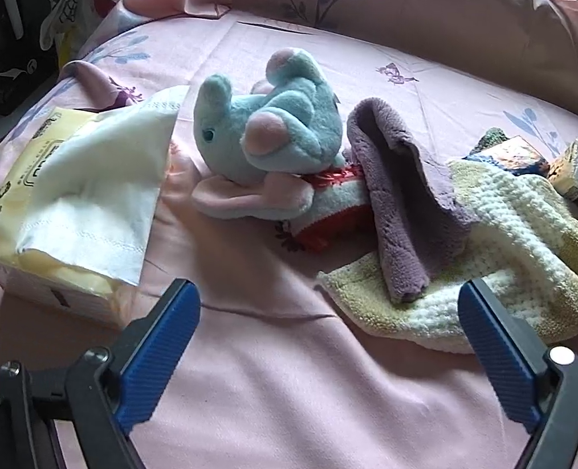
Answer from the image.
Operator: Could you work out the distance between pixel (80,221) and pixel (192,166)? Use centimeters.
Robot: 10.7 cm
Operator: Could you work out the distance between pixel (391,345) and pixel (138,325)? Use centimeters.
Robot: 15.0 cm
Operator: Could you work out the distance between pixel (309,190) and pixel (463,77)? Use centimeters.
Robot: 41.5 cm
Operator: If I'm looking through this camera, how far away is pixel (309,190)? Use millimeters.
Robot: 198 mm
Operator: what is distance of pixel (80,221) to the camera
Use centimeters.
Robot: 15.1 cm
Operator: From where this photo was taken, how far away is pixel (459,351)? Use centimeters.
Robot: 18.7 cm
